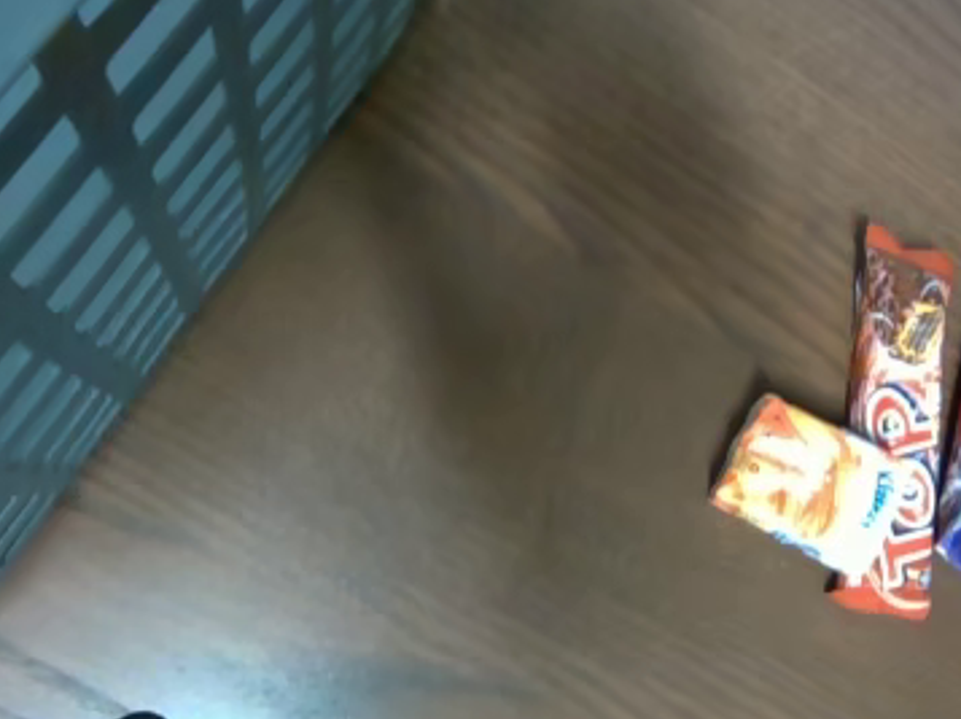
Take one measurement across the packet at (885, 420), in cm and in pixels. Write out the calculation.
Actual size ≈ 4.2 cm
Edges: (850, 418), (941, 425)
Size in the image = √((941 - 850)² + (425 - 418)²) = 91 px
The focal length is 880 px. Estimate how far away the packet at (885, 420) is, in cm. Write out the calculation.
Depth = focal length · actual size / size in the image = 880 · 4.2 / 91 = 40.6 cm
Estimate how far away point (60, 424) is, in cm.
26.0
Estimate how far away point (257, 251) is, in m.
0.353
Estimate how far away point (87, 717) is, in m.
0.321
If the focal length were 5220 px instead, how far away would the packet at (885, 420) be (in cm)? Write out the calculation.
Depth = focal length · actual size / size in the image = 5220 · 4.2 / 91 = 240.9 cm
